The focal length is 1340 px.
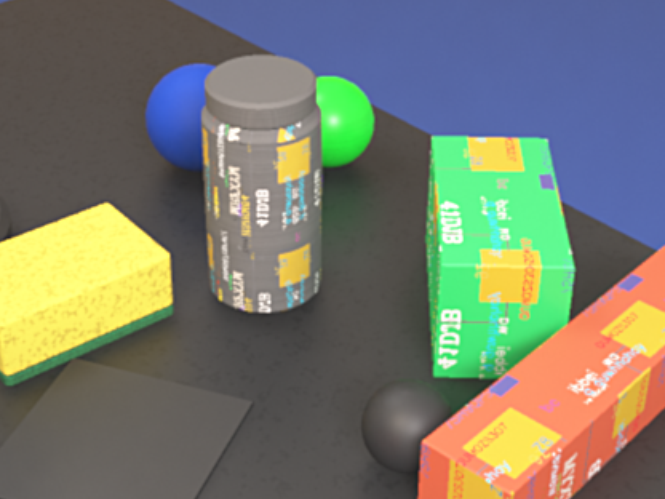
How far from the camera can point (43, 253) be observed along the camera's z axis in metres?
0.696

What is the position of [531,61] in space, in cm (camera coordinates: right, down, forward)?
(41.1, -38.8, 275.0)

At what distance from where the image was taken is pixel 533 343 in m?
0.664

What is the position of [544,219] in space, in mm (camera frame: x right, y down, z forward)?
(106, -15, 672)

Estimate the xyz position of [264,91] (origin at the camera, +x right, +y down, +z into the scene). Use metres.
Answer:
(-0.033, -0.077, 0.656)

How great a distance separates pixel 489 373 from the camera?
2.218ft

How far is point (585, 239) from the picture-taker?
78.3 centimetres

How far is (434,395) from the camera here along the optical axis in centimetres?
60.7

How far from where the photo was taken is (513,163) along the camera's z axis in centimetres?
71.6

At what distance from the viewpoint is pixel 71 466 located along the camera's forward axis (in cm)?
62.1

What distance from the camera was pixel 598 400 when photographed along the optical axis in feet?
1.984

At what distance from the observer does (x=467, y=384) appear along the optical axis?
0.675 metres
